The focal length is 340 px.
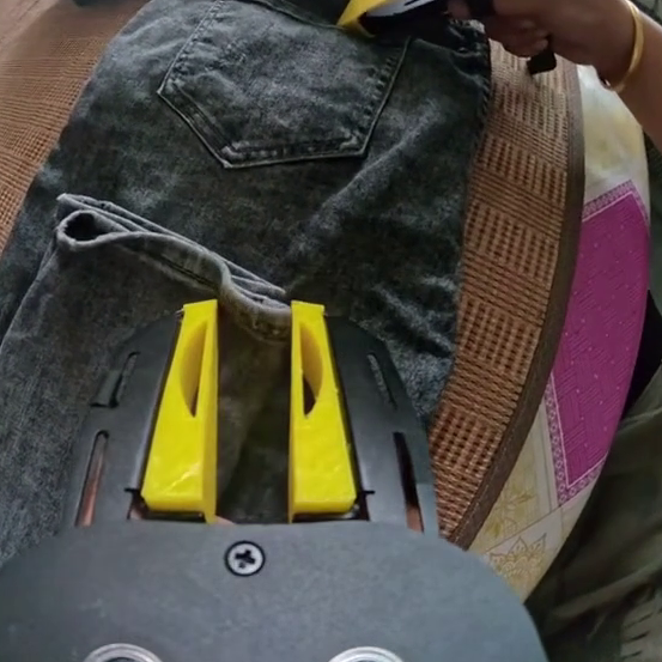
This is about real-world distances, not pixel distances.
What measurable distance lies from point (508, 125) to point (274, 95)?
0.211 meters

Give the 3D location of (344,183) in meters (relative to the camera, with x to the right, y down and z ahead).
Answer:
(0.012, -0.099, 0.219)

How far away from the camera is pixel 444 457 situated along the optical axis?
8.89 inches

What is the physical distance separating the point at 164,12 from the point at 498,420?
46.6 centimetres

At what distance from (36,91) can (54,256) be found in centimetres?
29.1

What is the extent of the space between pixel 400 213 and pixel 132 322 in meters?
0.200

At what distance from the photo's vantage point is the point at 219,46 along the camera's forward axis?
20.9cm

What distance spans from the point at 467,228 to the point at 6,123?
537 mm

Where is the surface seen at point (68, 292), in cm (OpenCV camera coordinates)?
(-19.4, -2.6, 20.1)

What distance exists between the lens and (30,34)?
261mm

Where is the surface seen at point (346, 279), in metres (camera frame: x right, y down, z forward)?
(0.011, -0.033, 0.219)

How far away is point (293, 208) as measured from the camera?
22.1 centimetres

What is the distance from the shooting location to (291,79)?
0.709 feet

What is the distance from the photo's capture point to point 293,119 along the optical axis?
211mm

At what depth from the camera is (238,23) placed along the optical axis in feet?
0.698

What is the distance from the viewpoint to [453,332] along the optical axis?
0.216 m

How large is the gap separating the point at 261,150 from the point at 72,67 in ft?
1.064

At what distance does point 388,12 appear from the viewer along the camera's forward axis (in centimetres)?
21.6
